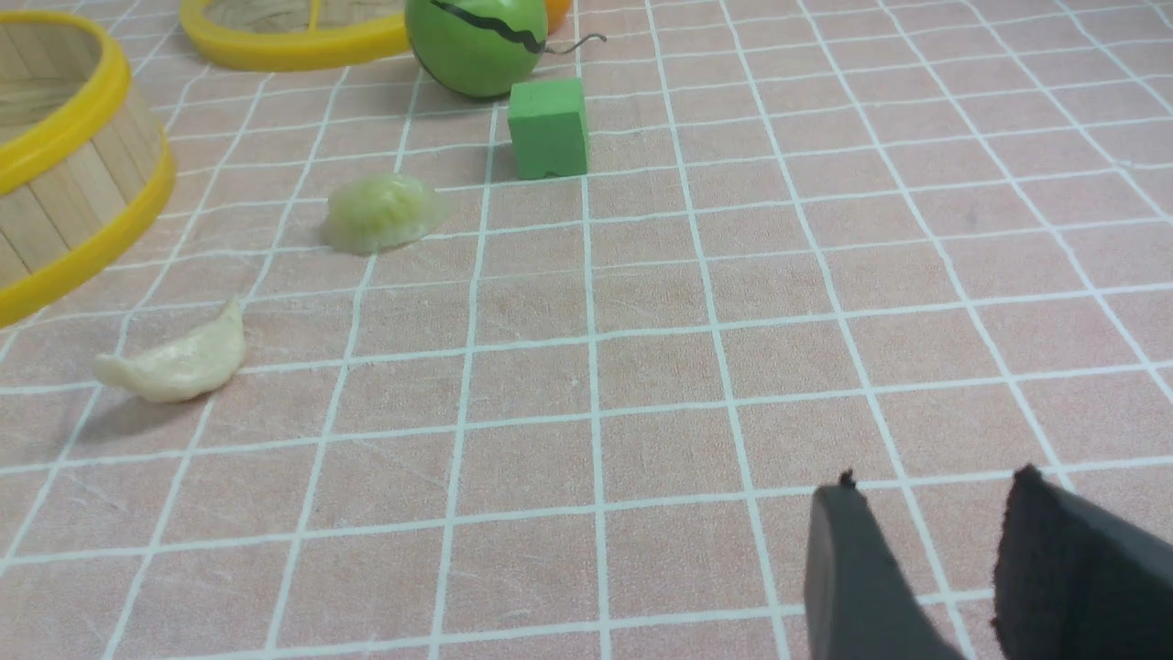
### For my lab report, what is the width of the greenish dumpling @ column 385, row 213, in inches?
1.3 inches

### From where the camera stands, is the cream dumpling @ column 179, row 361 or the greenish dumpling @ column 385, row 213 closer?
the cream dumpling

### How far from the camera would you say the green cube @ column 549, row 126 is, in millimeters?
389 millimeters

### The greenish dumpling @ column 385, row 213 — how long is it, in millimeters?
57 millimeters

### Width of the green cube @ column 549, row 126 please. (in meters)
0.035 meters

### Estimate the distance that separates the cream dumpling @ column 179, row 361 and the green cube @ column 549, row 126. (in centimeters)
18.8 centimeters

